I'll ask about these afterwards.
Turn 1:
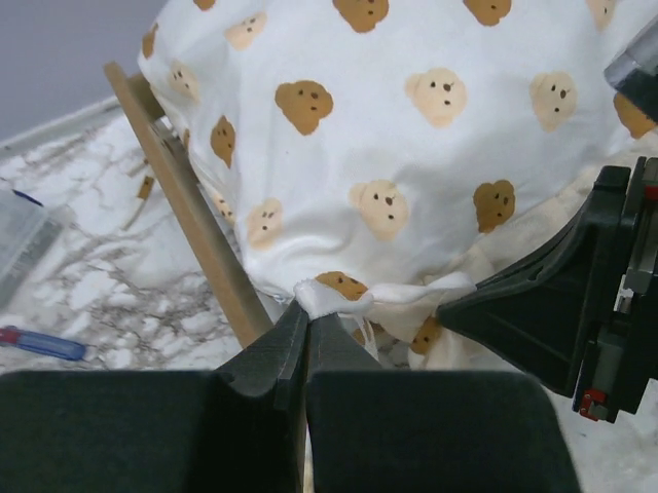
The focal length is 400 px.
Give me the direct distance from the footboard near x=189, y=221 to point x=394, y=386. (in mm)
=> 293
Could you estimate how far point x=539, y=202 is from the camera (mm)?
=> 278
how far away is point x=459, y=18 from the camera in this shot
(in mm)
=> 266
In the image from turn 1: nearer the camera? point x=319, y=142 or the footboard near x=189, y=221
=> point x=319, y=142
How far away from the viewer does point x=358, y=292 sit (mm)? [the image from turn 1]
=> 253
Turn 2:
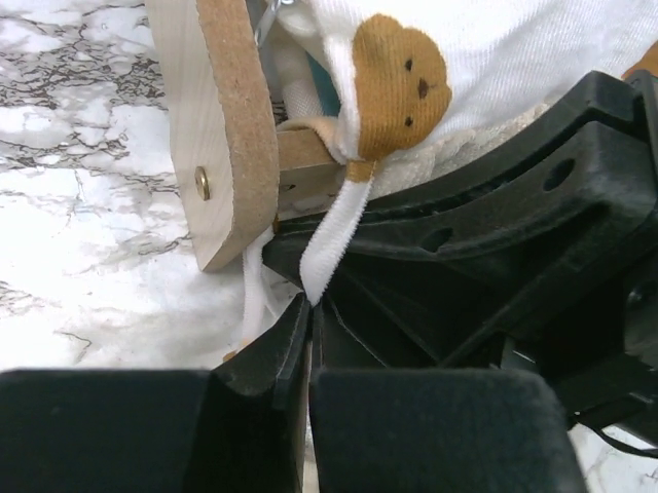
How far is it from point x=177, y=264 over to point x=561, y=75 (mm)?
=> 199
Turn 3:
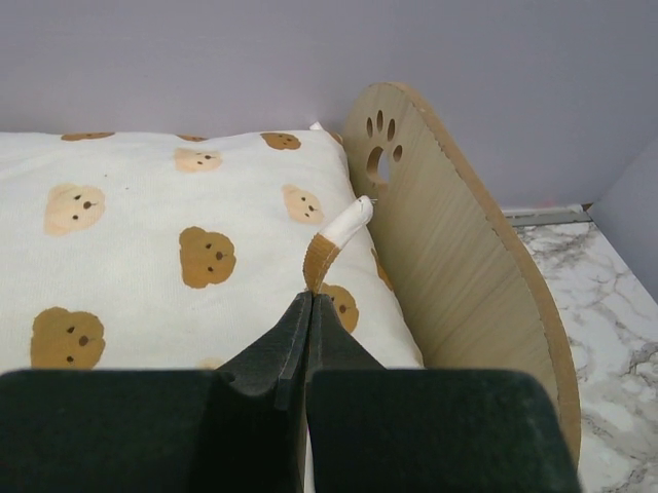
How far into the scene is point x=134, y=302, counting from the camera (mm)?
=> 218
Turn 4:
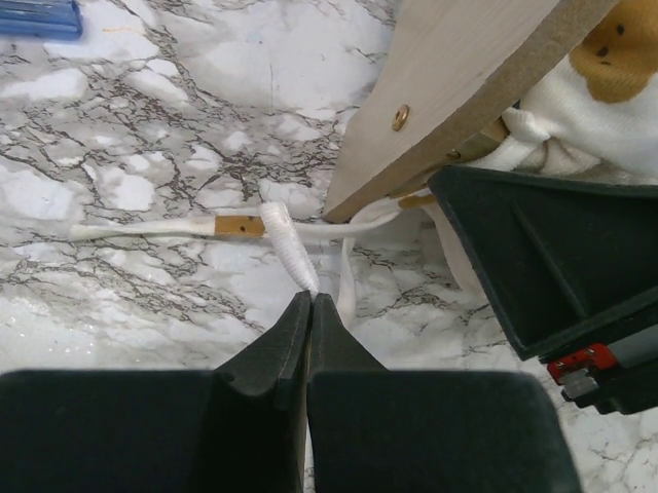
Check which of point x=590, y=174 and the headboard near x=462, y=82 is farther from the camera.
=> point x=590, y=174
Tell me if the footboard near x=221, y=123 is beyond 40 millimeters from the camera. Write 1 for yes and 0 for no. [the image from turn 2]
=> 1
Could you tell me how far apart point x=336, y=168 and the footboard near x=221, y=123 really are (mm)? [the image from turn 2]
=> 43
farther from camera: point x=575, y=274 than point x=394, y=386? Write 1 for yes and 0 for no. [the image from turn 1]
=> 1
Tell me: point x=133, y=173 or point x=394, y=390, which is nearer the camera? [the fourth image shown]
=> point x=394, y=390
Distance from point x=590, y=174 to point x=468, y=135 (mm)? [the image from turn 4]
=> 59
